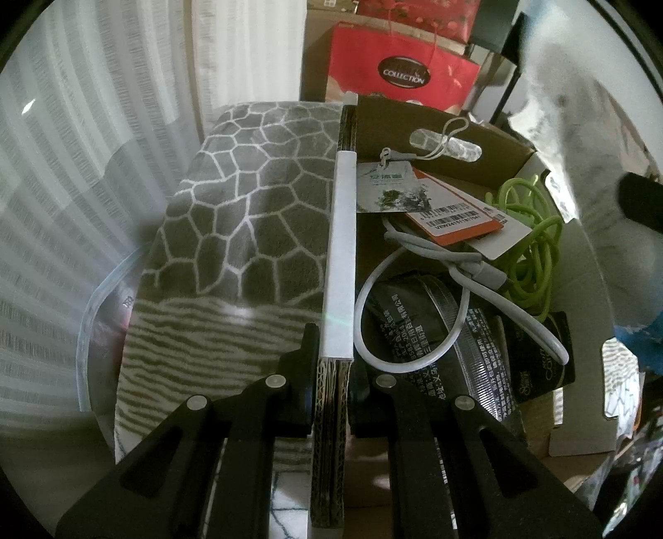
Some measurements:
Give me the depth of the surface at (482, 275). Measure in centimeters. The depth is 10.0 centimeters.
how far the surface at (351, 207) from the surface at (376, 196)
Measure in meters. Around 0.058 meters, point to point.
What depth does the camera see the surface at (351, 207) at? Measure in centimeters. Looks like 9.5 centimeters.
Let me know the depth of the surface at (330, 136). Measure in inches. 8.5 inches.
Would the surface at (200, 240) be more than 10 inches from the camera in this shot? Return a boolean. False
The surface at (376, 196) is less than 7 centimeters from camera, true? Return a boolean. False
